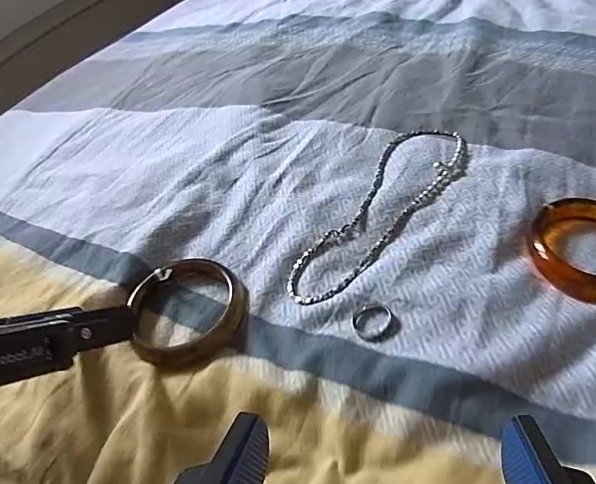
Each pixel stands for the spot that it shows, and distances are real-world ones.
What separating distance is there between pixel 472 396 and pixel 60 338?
176 millimetres

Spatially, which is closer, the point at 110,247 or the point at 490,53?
the point at 110,247

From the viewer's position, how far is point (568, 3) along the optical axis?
20.92 inches

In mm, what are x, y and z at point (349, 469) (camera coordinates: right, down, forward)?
(19, 96, 191)

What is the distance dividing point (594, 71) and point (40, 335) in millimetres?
473

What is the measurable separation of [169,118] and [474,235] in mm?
341

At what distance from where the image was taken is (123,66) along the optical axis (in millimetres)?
692

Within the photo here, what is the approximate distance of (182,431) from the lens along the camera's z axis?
223 mm

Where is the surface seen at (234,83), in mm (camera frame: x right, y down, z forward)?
(-73, -171, 508)

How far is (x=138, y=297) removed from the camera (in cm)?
29.4

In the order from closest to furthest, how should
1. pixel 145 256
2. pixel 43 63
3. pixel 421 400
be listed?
1. pixel 421 400
2. pixel 145 256
3. pixel 43 63

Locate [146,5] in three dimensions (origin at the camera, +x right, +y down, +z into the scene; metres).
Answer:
(-0.556, -0.828, 1.520)

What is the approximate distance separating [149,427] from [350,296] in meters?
0.126

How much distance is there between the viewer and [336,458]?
0.642ft

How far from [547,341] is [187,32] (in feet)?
2.402

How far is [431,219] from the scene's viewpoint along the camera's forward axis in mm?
284

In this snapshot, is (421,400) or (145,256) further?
(145,256)

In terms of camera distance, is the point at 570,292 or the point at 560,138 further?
the point at 560,138

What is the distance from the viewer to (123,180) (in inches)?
16.24

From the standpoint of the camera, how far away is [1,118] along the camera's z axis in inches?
28.14

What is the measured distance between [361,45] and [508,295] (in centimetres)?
37.7

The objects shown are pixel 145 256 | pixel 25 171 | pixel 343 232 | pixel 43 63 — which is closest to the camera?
pixel 343 232

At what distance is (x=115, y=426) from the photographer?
235mm
